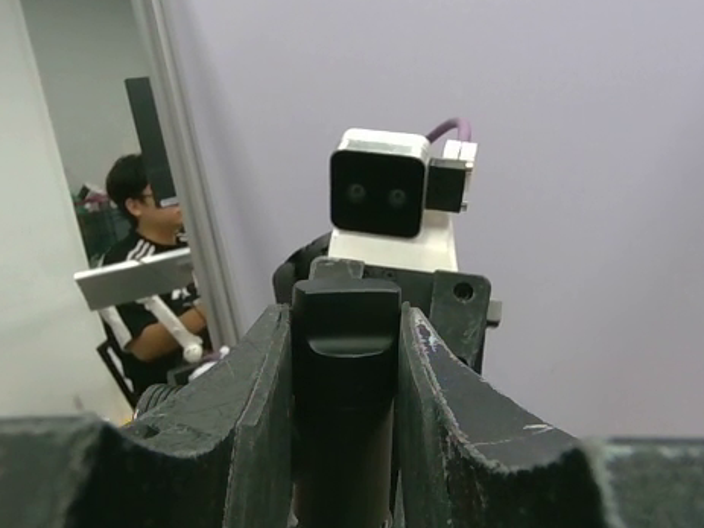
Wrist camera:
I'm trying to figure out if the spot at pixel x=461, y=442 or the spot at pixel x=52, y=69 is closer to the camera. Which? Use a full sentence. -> Of the spot at pixel x=461, y=442 and the spot at pixel x=52, y=69, the one in front from the camera's view is the spot at pixel x=461, y=442.
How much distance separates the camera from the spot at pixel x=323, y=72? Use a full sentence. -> The spot at pixel x=323, y=72 appears at a camera distance of 67.8cm.
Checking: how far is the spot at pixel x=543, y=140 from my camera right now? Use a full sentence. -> The spot at pixel x=543, y=140 sits 61.2cm from the camera.
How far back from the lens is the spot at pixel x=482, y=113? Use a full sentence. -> Looking through the camera, the spot at pixel x=482, y=113 is about 62.7cm away.
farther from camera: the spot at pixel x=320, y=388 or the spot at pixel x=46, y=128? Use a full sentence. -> Of the spot at pixel x=320, y=388 and the spot at pixel x=46, y=128, the more distant from the viewpoint is the spot at pixel x=46, y=128.
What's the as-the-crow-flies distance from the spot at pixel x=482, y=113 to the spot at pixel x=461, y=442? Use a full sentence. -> The Euclidean distance from the spot at pixel x=482, y=113 to the spot at pixel x=461, y=442 measures 60.1cm.
